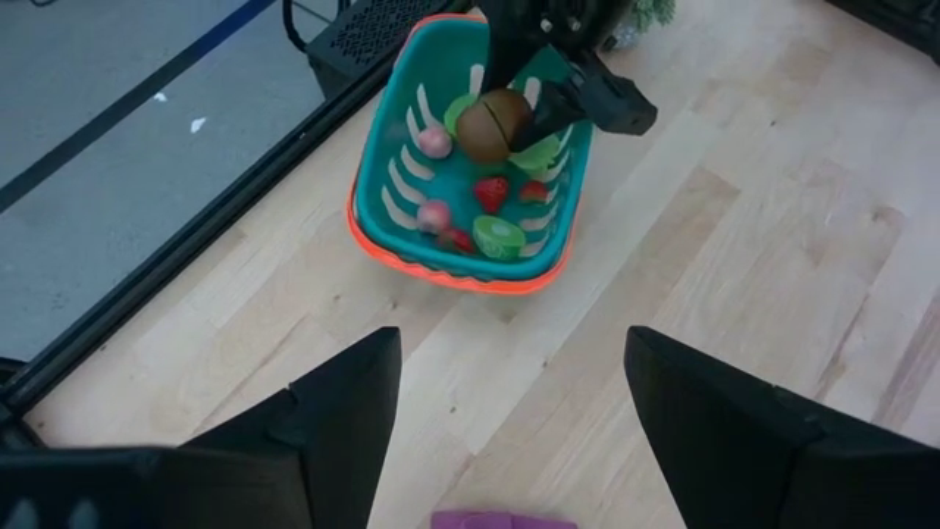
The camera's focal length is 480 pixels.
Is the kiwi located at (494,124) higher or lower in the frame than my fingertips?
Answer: The kiwi located at (494,124) is higher in the frame.
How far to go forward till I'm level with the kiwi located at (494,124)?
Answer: 29.5 centimetres in the pointing direction.
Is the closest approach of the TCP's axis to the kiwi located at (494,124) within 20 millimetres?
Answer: nope
